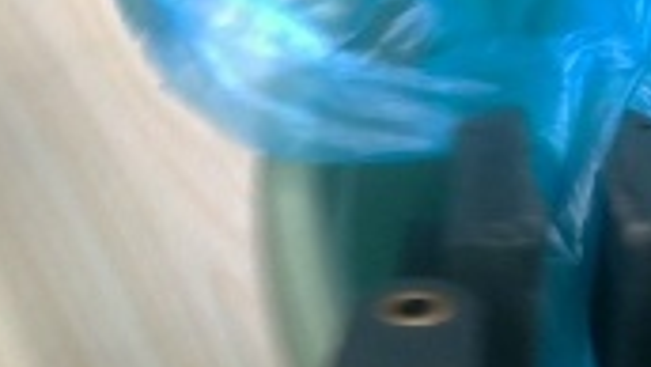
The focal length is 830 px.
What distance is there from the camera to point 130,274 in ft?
1.137

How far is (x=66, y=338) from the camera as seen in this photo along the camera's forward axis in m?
0.334

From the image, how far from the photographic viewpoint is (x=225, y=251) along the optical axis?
34.9cm

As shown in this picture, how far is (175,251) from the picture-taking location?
0.350 m

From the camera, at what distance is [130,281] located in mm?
345

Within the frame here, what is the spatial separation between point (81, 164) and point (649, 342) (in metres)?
0.331

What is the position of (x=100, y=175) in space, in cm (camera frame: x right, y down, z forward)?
(-9.3, -0.4, 37.5)

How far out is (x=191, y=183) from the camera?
14.51 inches

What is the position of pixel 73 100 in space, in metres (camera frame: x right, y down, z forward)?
(-0.112, -0.039, 0.399)

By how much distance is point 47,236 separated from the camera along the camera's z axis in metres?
0.360

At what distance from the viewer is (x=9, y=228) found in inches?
14.28

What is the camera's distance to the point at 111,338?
0.332 meters

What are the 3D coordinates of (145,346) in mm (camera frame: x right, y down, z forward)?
(-64, 60, 329)
